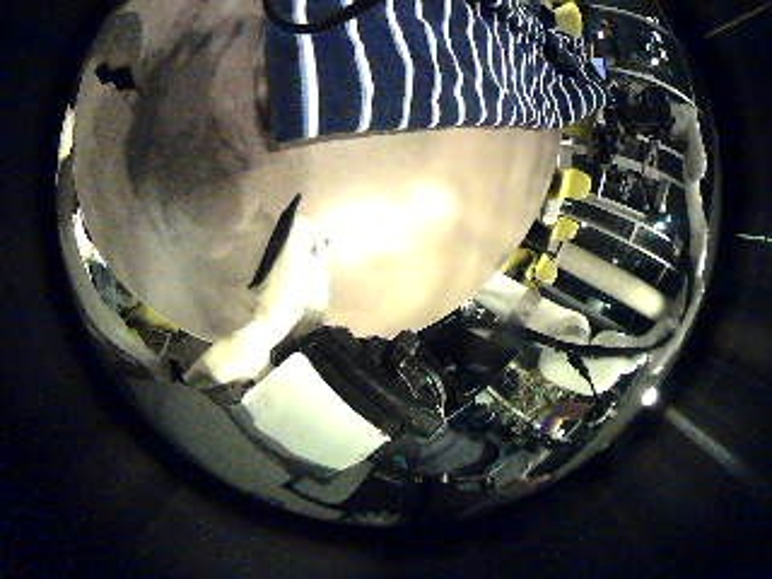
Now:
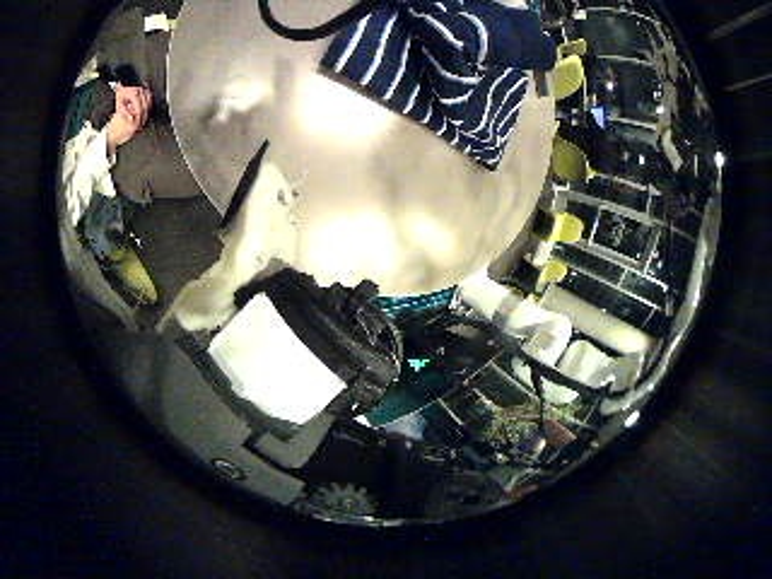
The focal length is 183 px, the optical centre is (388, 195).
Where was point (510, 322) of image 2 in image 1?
[530, 321]
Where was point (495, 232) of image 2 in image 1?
[512, 234]
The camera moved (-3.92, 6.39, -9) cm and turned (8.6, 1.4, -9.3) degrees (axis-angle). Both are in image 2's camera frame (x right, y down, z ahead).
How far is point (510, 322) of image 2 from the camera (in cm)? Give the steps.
Match in image 1: (530, 321)
Lens distortion: too large to triangulate
Estimated depth ≈ 31.6 cm
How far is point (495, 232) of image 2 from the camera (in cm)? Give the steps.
Match in image 1: (512, 234)
Lens distortion: too large to triangulate
Estimated depth ≈ 36.4 cm
